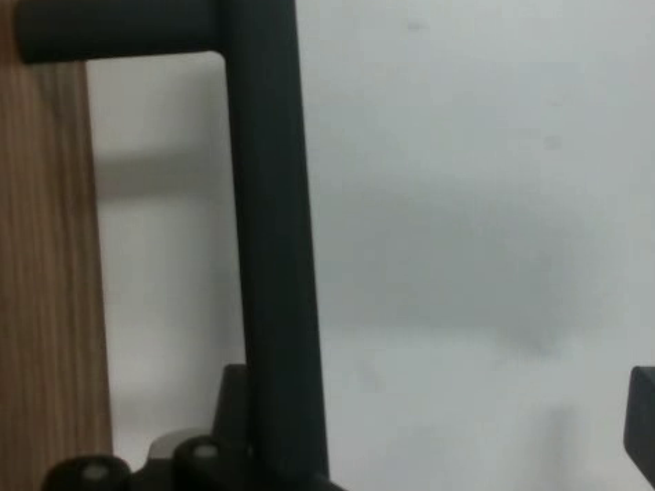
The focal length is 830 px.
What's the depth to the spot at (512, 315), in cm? 24 cm
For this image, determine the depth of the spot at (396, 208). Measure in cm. 24 cm
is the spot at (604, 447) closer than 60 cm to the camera yes
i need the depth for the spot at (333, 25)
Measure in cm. 24 cm
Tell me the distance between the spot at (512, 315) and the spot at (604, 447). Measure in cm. 5 cm
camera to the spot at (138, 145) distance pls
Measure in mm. 242 mm
